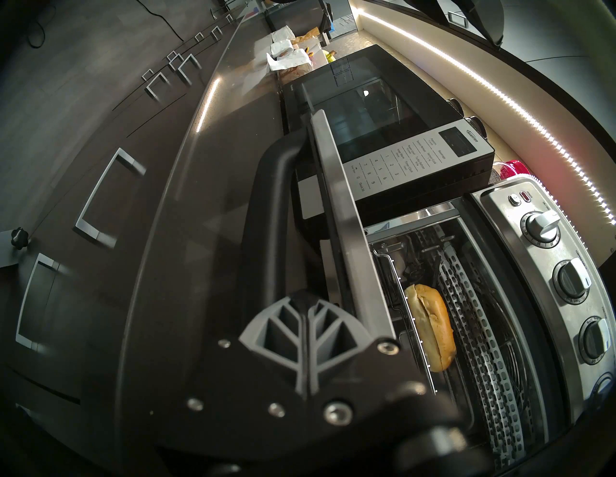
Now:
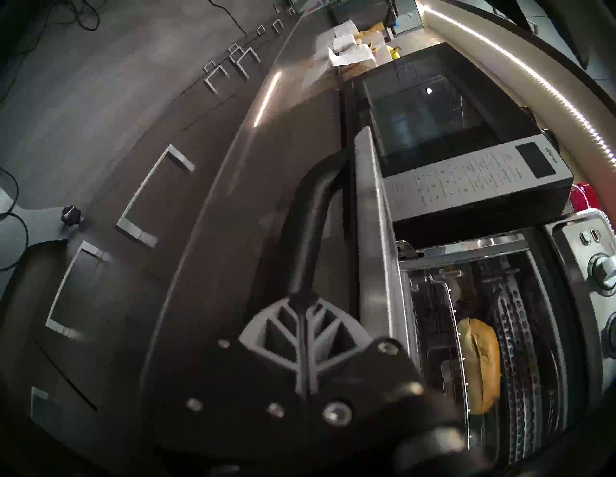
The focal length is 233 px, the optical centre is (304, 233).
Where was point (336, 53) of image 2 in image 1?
[274, 58]
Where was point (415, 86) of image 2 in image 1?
[352, 89]
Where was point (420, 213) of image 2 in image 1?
[360, 198]
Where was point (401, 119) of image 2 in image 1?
[341, 120]
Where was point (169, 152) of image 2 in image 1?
[118, 155]
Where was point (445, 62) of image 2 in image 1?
[378, 66]
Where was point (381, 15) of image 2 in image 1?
[317, 21]
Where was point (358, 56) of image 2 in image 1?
[295, 61]
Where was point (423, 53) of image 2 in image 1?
[357, 56]
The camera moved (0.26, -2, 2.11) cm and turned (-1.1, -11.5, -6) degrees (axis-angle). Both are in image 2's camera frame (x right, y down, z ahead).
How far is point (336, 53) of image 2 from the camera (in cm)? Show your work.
Match in image 1: (274, 58)
Lens distortion: too large to triangulate
Estimated depth ≈ 74.0 cm
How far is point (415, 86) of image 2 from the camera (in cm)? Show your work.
Match in image 1: (352, 89)
Lens distortion: too large to triangulate
Estimated depth ≈ 43.4 cm
